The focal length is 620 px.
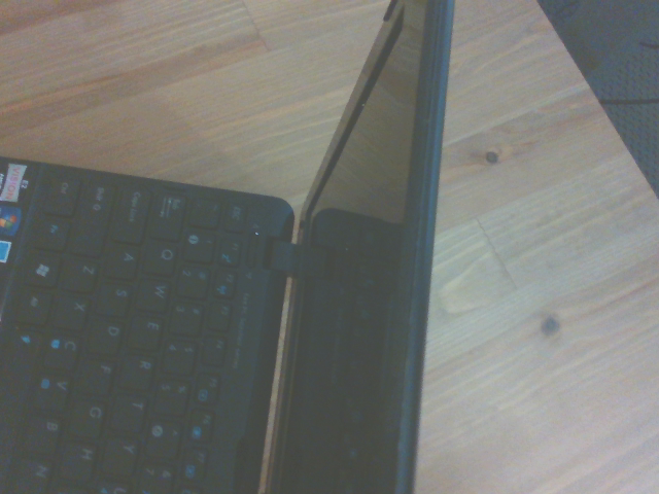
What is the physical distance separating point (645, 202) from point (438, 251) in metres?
0.141

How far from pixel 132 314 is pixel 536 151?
25.6cm

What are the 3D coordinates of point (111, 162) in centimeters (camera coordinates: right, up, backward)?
(-11.6, 5.0, -33.9)

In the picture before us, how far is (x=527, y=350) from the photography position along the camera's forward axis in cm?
34.8

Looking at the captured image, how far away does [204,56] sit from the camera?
1.205 feet

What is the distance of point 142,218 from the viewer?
31.1 centimetres

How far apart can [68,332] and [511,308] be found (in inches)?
9.17

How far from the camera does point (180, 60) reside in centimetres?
36.4

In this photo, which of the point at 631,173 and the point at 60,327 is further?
the point at 631,173

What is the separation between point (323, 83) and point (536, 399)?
219 millimetres

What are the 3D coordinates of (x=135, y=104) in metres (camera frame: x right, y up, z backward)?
(-0.107, 0.084, -0.351)

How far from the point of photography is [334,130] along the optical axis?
36.8 centimetres

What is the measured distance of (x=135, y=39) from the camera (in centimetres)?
36.3

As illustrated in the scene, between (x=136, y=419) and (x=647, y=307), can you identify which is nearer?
(x=136, y=419)

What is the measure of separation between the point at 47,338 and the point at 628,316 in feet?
1.026

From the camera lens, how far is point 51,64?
35.0cm

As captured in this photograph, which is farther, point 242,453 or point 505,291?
point 505,291

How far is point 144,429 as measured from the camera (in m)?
0.285

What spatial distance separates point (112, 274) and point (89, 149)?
0.080 meters

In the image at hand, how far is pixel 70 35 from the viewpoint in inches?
14.05

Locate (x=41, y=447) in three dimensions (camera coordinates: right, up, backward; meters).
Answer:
(-0.125, -0.085, -0.276)
